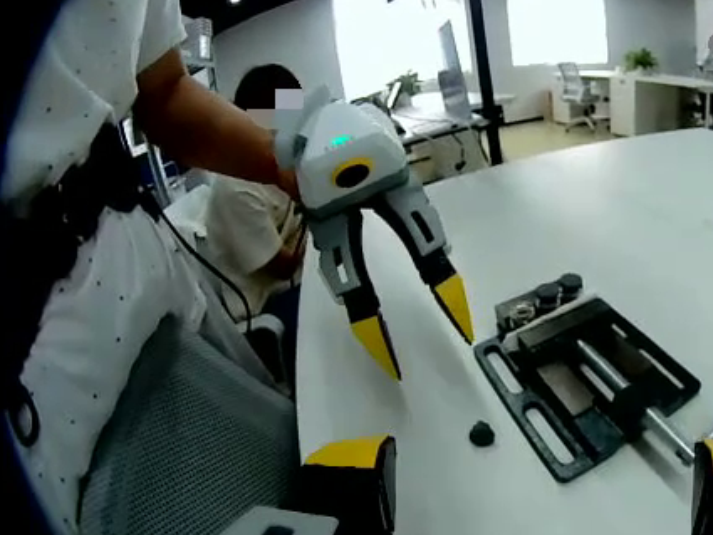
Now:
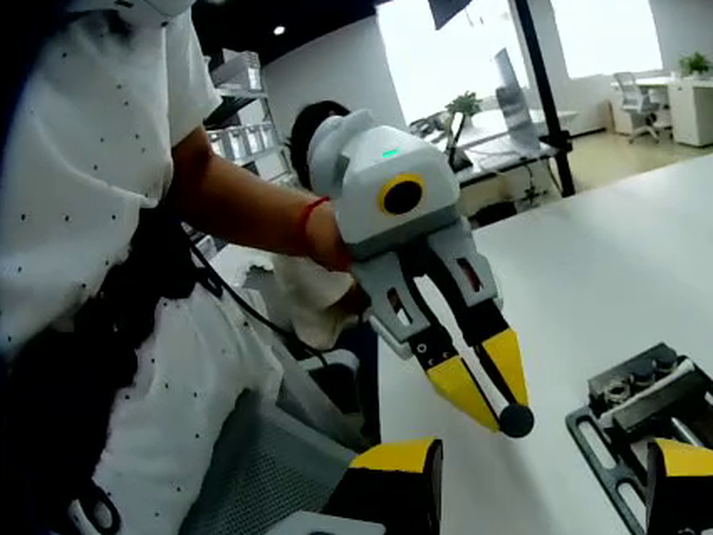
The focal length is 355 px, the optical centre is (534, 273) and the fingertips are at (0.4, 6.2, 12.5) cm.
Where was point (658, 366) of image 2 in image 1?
[564, 291]
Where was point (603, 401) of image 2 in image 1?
[508, 324]
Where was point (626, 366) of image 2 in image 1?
[534, 292]
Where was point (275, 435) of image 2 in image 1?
[195, 361]
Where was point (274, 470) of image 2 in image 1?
[191, 394]
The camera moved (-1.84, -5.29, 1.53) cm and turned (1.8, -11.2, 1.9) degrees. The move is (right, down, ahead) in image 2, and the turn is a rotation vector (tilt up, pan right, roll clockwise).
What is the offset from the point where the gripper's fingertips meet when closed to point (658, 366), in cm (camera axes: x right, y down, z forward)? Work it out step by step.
Match in image 1: (564, 291)
Lens distortion: too large to triangulate
Estimated depth ≈ 26.6 cm
Right of the camera ≈ 10.0 cm
Down from the camera ≈ 7.5 cm
From the fingertips = (right, down, depth) − fingertips = (10.0, 7.5, 26.6) − (0.4, 6.2, 12.5) = (9.6, 1.3, 14.1) cm
If I closed now, would that point be between the fingertips? no
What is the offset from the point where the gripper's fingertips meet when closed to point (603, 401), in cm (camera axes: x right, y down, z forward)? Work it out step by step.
Match in image 1: (508, 324)
Lens distortion: too large to triangulate
Estimated depth ≈ 27.6 cm
Right of the camera ≈ 5.7 cm
Down from the camera ≈ 10.6 cm
From the fingertips = (right, down, depth) − fingertips = (5.7, 10.6, 27.6) − (0.4, 6.2, 12.5) = (5.3, 4.4, 15.1) cm
If I closed now, would that point be between the fingertips? no
